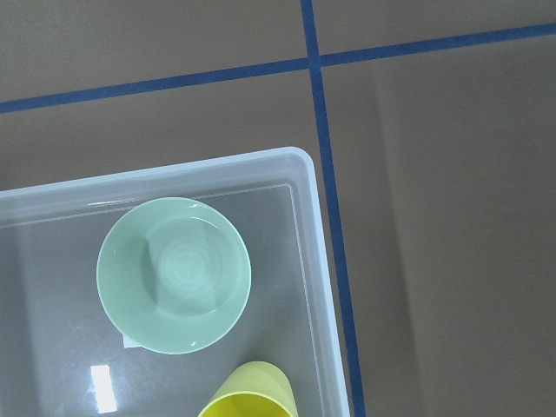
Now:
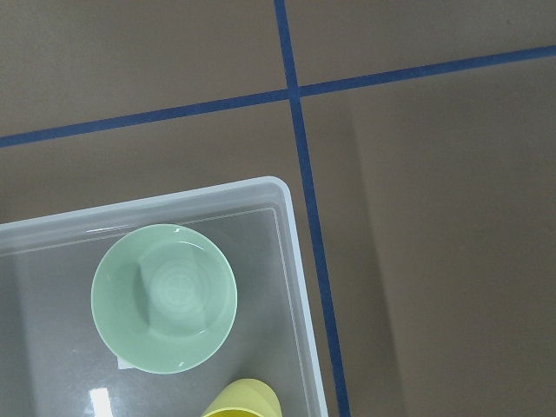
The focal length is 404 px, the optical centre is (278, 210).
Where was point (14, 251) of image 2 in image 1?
[16, 223]
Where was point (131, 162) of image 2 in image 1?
[140, 131]
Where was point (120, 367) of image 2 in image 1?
[125, 345]
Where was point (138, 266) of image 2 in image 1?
[146, 241]
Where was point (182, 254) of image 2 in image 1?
[192, 231]
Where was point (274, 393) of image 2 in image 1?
[287, 378]
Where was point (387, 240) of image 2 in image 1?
[409, 221]
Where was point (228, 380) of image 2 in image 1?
[239, 363]
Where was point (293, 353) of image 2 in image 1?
[306, 336]
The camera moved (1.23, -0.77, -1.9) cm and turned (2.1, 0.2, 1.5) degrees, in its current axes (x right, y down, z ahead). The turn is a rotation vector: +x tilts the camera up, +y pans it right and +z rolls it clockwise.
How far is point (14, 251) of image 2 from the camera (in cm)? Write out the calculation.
In image 1: (16, 223)
Lens distortion: small
Without the rotation = (16, 223) rotated by (-2.1, -0.2, -1.5) degrees = (14, 245)
Parallax in y = 245 - 251 = -6 px, too small to triangulate
Estimated depth: about 37.0 cm
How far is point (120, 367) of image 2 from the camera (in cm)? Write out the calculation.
In image 1: (125, 345)
Lens distortion: small
Without the rotation = (125, 345) rotated by (-2.1, -0.2, -1.5) degrees = (125, 366)
Parallax in x = 125 - 120 = 5 px, too small to triangulate
Estimated depth: about 36.3 cm
